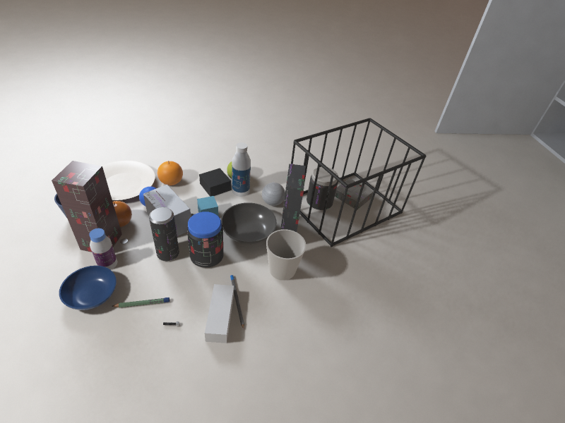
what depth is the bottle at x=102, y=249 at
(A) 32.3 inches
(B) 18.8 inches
(A) 32.3 inches
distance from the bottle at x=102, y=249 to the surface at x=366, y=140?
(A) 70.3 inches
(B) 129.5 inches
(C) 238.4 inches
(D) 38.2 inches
(D) 38.2 inches
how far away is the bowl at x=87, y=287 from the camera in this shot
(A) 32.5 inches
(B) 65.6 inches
(A) 32.5 inches
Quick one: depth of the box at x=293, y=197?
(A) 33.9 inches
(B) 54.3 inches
(A) 33.9 inches
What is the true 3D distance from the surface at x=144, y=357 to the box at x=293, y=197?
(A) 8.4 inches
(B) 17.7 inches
(B) 17.7 inches
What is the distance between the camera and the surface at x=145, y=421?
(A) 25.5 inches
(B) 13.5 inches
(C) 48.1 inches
(A) 25.5 inches
